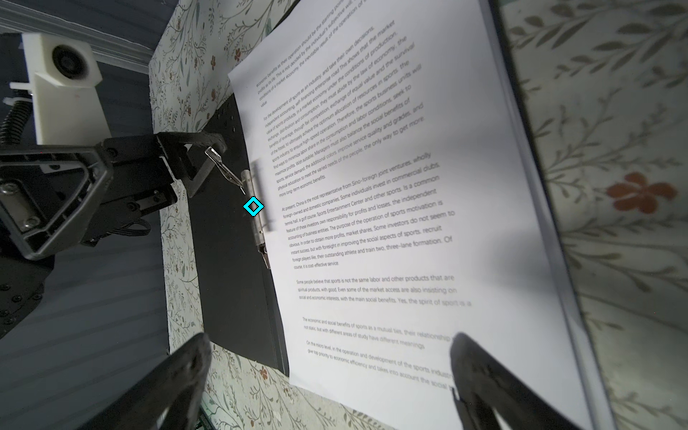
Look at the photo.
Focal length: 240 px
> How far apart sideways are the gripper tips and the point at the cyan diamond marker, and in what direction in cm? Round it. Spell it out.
left: eight centimetres
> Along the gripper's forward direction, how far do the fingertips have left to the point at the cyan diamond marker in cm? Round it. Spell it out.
seventeen centimetres
